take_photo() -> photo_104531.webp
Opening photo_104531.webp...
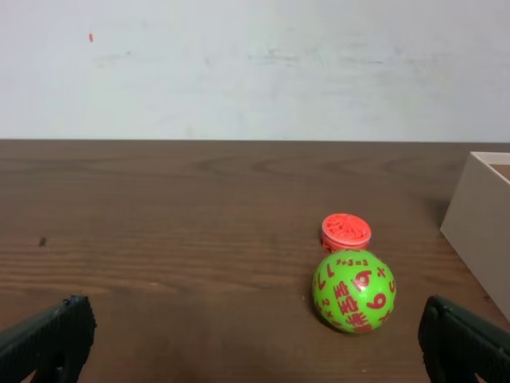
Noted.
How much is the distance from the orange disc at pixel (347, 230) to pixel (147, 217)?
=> 23.4 centimeters.
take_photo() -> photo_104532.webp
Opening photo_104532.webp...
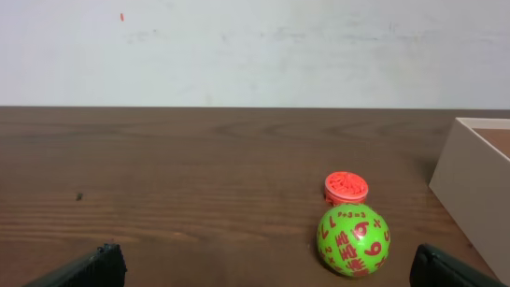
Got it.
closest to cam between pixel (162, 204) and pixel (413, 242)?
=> Pixel (413, 242).
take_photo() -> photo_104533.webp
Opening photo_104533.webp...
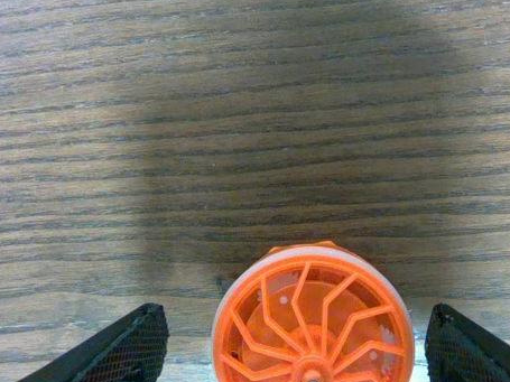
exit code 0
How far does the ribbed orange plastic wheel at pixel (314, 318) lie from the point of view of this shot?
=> 8.8 centimeters.
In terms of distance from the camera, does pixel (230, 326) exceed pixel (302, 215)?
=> No.
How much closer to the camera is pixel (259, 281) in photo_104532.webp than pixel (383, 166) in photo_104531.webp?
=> 27.0 centimeters.
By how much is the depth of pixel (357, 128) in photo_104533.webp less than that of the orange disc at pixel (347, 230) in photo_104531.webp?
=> 25.7 centimeters.
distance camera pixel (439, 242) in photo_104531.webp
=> 39.5 centimeters.
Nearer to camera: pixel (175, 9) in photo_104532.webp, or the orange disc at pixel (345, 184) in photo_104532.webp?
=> The orange disc at pixel (345, 184) in photo_104532.webp.
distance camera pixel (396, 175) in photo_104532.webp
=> 42.5 centimeters.
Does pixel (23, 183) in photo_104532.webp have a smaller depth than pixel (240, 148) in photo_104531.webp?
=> Yes.
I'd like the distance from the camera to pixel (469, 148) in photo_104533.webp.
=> 10.6 centimeters.
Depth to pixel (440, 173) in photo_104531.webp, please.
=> 53.7 centimeters.
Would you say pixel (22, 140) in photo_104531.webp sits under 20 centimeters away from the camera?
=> No.
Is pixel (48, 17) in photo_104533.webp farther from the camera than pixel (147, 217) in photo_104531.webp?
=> No.
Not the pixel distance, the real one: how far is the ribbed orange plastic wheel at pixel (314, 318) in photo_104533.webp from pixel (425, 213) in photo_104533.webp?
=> 4.9 centimeters.
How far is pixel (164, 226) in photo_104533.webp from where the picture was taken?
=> 12.0 centimeters.
